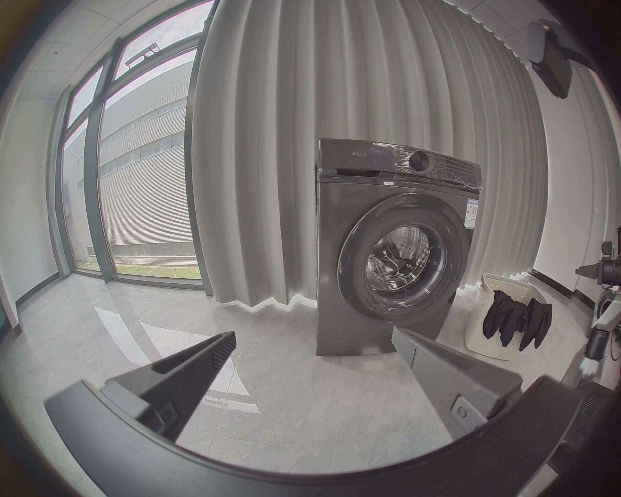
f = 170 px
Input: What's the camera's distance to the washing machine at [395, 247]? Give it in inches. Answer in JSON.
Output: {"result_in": 22.8}
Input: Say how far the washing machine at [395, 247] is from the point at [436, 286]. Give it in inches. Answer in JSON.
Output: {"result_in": 8.5}
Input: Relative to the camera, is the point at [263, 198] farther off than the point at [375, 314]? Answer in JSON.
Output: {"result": true}
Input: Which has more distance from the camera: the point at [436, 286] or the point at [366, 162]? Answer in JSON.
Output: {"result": "point at [436, 286]"}
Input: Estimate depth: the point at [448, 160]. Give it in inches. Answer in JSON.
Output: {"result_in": 15.8}
